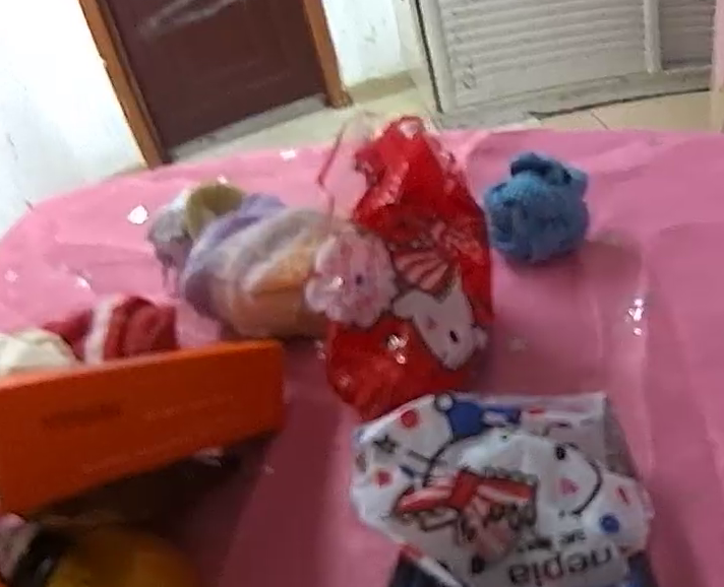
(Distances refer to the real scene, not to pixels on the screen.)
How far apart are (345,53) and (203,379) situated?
8.302 feet

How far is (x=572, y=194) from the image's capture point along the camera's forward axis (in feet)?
0.61

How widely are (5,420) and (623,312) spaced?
15.7cm

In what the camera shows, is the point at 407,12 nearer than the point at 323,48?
Yes

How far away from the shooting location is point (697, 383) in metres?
0.14

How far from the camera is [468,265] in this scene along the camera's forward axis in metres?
0.16

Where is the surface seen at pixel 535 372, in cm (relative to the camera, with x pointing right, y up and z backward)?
(4.6, -2.1, -16.1)

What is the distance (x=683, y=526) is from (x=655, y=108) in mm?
2079

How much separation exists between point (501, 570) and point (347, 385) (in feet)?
0.19

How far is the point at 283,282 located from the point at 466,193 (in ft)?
0.18

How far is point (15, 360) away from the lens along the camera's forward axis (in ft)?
0.50

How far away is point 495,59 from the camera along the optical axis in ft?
6.24

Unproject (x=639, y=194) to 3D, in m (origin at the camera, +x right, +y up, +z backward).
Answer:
(0.098, 0.039, -0.211)

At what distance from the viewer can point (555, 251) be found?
19.2cm

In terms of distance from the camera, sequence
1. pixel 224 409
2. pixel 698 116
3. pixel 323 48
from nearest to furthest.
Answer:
pixel 224 409, pixel 698 116, pixel 323 48

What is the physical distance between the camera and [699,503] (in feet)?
0.38

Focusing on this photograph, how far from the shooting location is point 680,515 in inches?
4.56

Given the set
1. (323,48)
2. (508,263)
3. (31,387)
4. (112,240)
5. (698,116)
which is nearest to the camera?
(31,387)

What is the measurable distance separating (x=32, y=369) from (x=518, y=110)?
6.651 feet

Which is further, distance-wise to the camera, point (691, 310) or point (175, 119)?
point (175, 119)

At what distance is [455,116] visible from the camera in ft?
6.61

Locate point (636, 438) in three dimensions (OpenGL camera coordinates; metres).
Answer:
(0.065, -0.034, -0.135)
